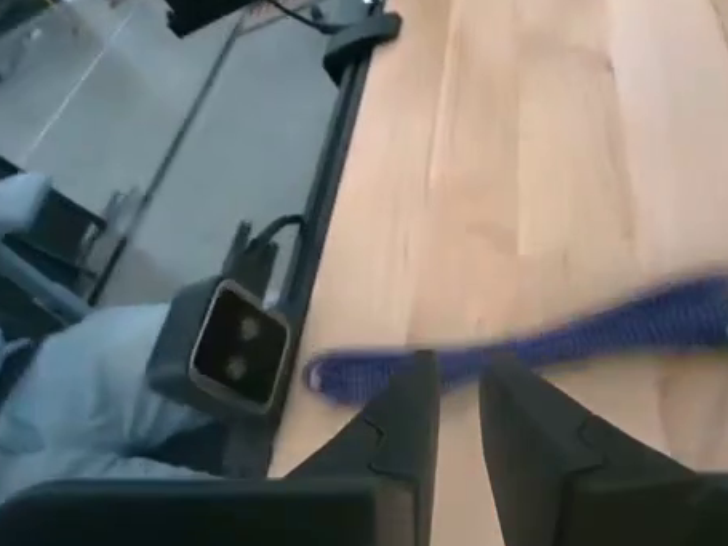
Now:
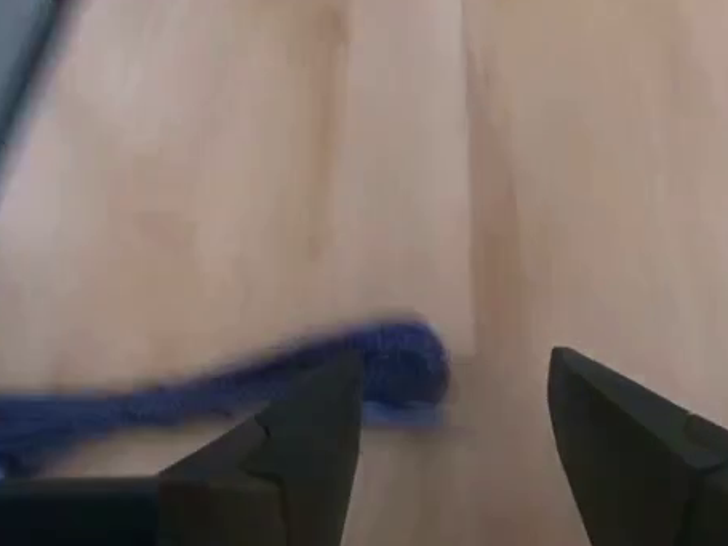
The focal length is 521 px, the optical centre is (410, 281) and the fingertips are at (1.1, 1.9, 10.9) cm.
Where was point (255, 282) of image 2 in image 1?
[578, 258]
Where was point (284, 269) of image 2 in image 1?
[604, 246]
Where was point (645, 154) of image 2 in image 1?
out of view
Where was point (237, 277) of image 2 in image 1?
[560, 257]
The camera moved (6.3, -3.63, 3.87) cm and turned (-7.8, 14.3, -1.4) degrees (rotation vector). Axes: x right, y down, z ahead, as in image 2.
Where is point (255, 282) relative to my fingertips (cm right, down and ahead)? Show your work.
Same point in image 1: (578, 258)
Lens distortion: small
With the camera's turn undone = (578, 258) rotated by (7.8, -14.3, 1.4) degrees = (445, 191)
Parallax in x = 445 − 255 = 190 px
Pixels from centre = 445 − 410 = 35 px
Depth = (focal length × move right − pixels from centre × move ahead) ÷ parallax = (521 × 6.3 − 35 × 3.87) ÷ 190 = (3282.3 − 135.45) ÷ 190 = 3146.85 ÷ 190 = 16.6 cm
Right of the camera = (x − centre x) × depth ÷ focal length = (255 − 410) × 16.6 ÷ 521 = -4.9 cm
Down from the camera = (y − centre y) × depth ÷ focal length = (282 − 281) × 16.6 ÷ 521 = 0.0 cm
Offset = (right, down, depth) − fingertips = (-4.9, 0.0, 16.6) − (1.1, 1.9, 10.9) = (-6.0, -1.9, 5.7) cm
Between the fingers? no
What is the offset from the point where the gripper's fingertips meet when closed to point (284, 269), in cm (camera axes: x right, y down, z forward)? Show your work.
Same point in image 1: (604, 246)
Lens distortion: small
With the camera's turn undone = (604, 246) rotated by (7.8, -14.3, 1.4) degrees = (469, 181)
Parallax in x = 469 − 284 = 185 px
Pixels from centre = 469 − 410 = 59 px
Depth = (focal length × move right − pixels from centre × move ahead) ÷ parallax = (521 × 6.3 − 59 × 3.87) ÷ 185 = (3282.3 − 228.33) ÷ 185 = 3053.97 ÷ 185 = 16.5 cm
Right of the camera = (x − centre x) × depth ÷ focal length = (284 − 410) × 16.5 ÷ 521 = -4.0 cm
Down from the camera = (y − centre y) × depth ÷ focal length = (269 − 281) × 16.5 ÷ 521 = -0.4 cm
Offset = (right, down, depth) − fingertips = (-4.0, -0.4, 16.5) − (1.1, 1.9, 10.9) = (-5.1, -2.3, 5.6) cm
Between the fingers? no
